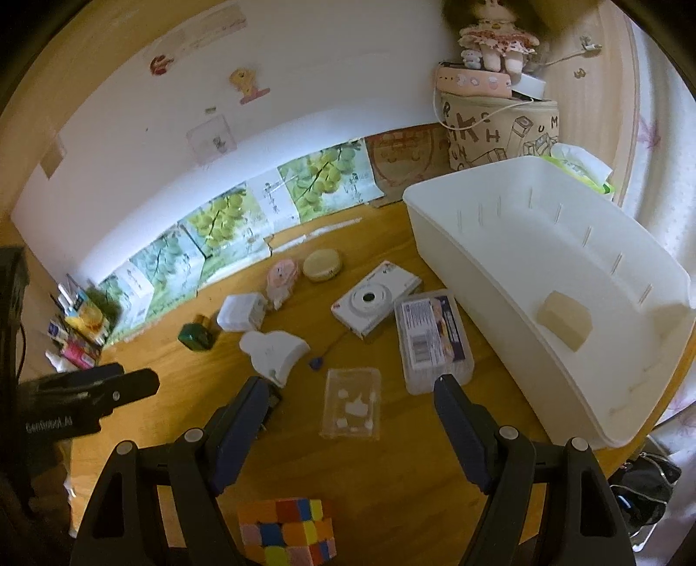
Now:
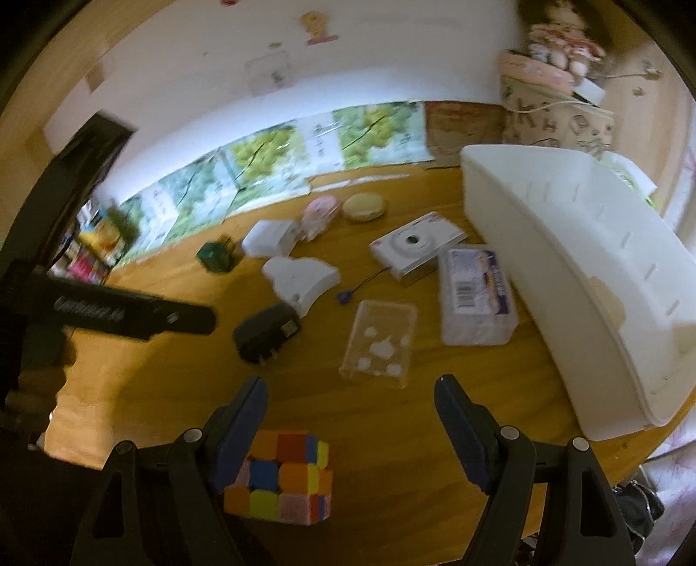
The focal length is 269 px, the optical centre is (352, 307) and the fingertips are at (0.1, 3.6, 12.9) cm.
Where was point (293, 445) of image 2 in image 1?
[289, 509]
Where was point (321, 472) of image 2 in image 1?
[318, 523]
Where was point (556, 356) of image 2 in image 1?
[519, 384]
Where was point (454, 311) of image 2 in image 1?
[412, 366]
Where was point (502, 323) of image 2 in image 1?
[459, 369]
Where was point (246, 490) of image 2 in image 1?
[260, 547]
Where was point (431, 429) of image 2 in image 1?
[409, 471]
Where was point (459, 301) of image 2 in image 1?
[416, 356]
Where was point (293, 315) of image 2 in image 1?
[273, 387]
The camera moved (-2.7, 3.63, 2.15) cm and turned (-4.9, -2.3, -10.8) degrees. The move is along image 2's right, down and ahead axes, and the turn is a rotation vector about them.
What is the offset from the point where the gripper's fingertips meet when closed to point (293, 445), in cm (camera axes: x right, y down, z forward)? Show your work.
Same point in image 1: (289, 509)
Lens distortion: too large to triangulate
Depth ≈ 12.9 cm
Right of the camera ≈ -3.2 cm
Down from the camera ≈ 7.4 cm
From the fingertips = (right, down, depth) - fingertips = (-3.2, 7.4, 12.9) - (0.1, 3.6, 12.9) = (-3.3, 3.8, 0.0) cm
Between the fingers? no
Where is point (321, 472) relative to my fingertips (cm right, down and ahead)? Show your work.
Same point in image 1: (318, 523)
Lens distortion: too large to triangulate
Depth ≈ 13.9 cm
Right of the camera ≈ -1.8 cm
Down from the camera ≈ 9.8 cm
From the fingertips = (right, down, depth) - fingertips = (-1.8, 9.8, 13.9) - (0.1, 3.6, 12.9) = (-1.9, 6.2, 1.0) cm
Between the fingers? no
